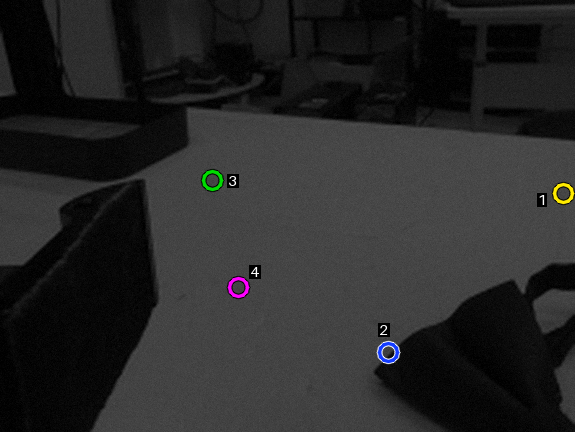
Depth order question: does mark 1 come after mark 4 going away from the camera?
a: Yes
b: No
a
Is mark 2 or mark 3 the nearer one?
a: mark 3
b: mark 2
b
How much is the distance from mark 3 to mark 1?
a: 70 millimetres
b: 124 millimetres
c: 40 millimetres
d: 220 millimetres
d
